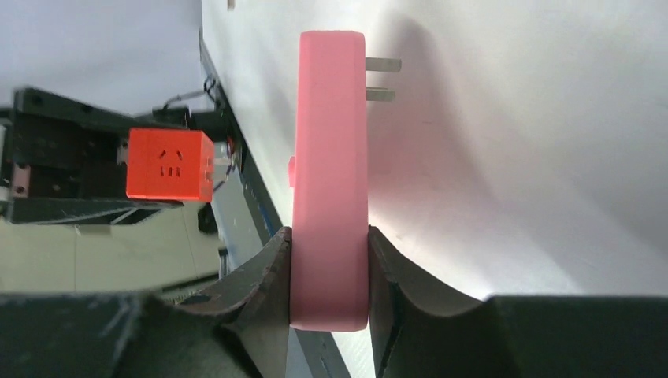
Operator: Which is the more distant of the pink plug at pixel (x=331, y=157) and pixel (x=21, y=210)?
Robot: pixel (x=21, y=210)
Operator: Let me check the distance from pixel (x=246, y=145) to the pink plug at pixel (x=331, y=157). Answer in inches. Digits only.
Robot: 17.5
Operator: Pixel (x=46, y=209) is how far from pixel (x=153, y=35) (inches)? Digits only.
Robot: 24.4
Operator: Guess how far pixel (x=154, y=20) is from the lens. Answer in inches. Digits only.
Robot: 28.8
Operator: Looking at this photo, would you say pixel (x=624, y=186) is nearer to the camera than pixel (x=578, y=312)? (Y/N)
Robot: N.
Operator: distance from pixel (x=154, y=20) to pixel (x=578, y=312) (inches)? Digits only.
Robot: 35.4
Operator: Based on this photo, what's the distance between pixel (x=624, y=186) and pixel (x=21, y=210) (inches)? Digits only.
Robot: 14.8
